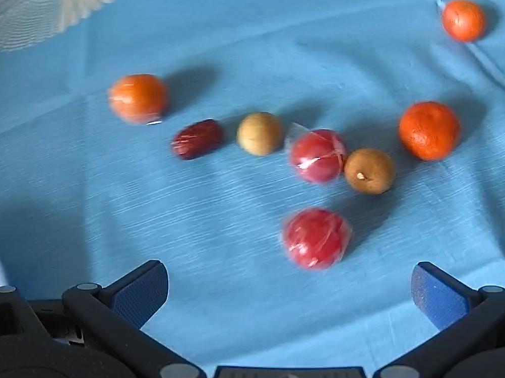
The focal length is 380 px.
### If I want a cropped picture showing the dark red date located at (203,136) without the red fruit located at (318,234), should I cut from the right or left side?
right

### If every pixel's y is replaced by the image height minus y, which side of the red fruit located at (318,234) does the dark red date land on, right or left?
left

